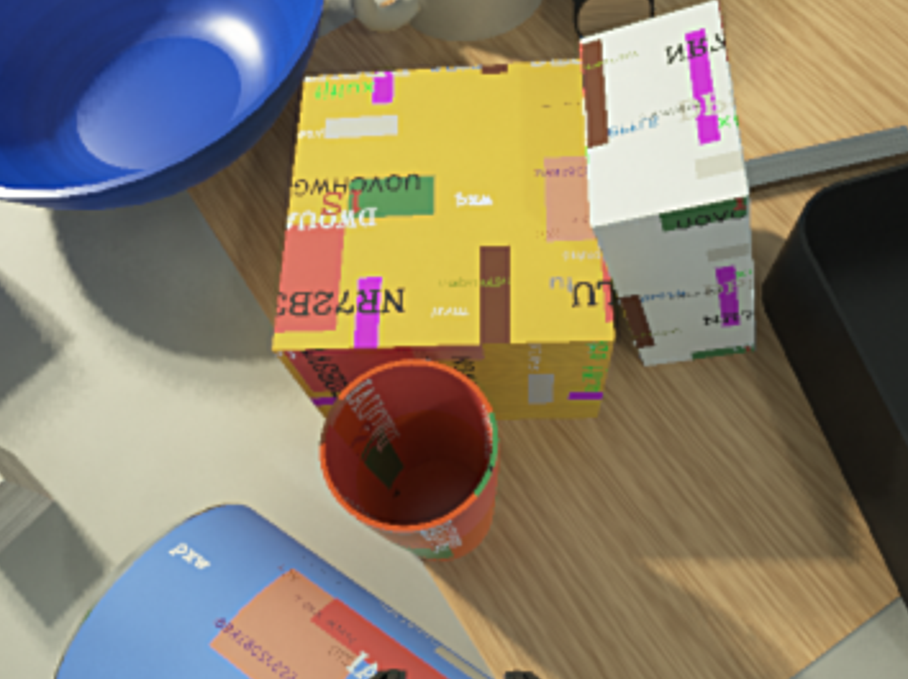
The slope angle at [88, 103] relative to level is 1 degree.
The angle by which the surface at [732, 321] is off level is 90 degrees.
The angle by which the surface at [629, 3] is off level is 90 degrees.
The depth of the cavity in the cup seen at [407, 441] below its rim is 6.9 centimeters.
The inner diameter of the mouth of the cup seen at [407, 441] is 4.3 centimeters.
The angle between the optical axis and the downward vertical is 27 degrees.
